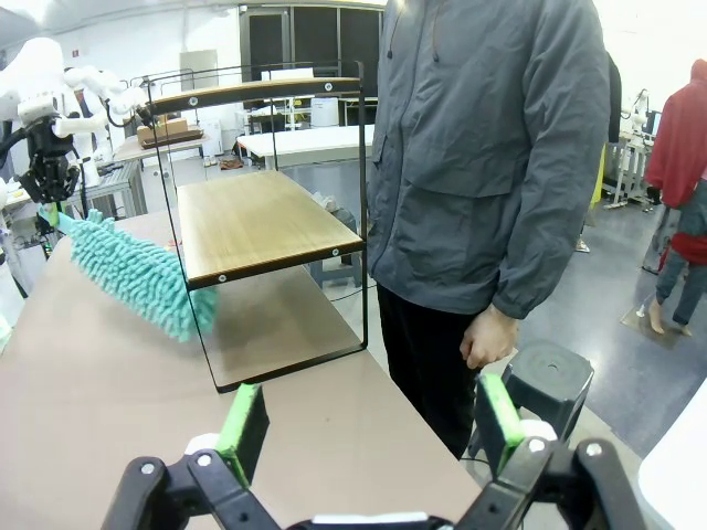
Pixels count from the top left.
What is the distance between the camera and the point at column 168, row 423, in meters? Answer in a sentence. Looking through the camera, the point at column 168, row 423 is about 0.413 m away.
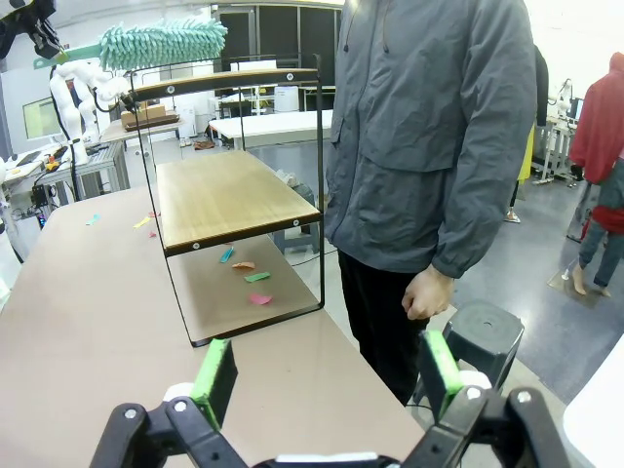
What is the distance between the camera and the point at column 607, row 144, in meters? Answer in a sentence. Looking through the camera, the point at column 607, row 144 is about 1.295 m away.
